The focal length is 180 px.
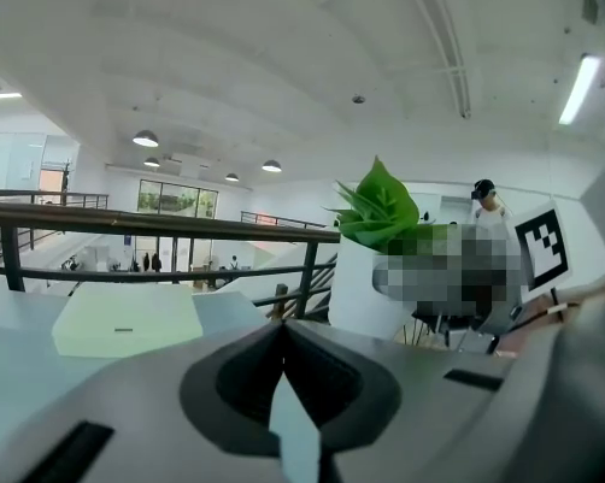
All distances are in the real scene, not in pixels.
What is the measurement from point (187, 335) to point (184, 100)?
501.7 cm

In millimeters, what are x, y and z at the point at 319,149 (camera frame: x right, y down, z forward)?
(528, -2522, 4675)

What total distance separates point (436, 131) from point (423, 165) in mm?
744

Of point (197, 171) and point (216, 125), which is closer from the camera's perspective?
point (216, 125)

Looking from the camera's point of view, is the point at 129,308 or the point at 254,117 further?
the point at 254,117

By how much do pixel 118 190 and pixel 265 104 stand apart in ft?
19.810

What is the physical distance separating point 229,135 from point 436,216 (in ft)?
20.775

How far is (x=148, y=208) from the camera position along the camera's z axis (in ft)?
17.391

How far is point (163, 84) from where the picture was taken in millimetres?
2327

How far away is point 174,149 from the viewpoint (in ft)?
15.818

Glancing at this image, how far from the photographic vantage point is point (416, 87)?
2260 mm

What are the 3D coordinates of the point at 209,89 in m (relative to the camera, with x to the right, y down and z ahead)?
(-1.903, -3.244, 2.790)

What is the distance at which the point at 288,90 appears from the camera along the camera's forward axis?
2.970 m

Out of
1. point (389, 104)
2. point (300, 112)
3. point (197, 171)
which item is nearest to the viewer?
point (389, 104)

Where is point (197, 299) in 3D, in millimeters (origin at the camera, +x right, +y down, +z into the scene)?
(-360, 208, 554)

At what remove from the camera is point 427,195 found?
14.928 feet

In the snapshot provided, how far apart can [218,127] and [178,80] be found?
6.314 feet

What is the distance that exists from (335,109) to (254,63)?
1.957m

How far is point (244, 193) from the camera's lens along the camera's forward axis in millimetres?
6987

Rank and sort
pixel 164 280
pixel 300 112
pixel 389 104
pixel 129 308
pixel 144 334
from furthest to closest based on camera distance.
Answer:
1. pixel 300 112
2. pixel 389 104
3. pixel 164 280
4. pixel 129 308
5. pixel 144 334

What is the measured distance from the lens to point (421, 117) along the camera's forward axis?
9.635 ft

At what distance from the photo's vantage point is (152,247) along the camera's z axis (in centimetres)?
590.2

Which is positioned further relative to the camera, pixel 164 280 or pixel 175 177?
pixel 175 177
